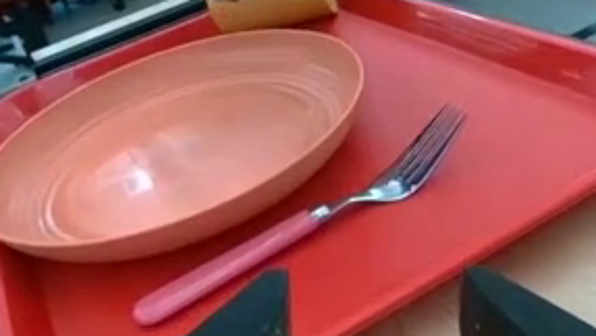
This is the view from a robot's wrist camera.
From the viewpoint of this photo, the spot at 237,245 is 34 cm away.
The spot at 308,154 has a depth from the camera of 34 cm.
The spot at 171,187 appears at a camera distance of 41 cm.
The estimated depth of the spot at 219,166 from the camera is 41 cm.
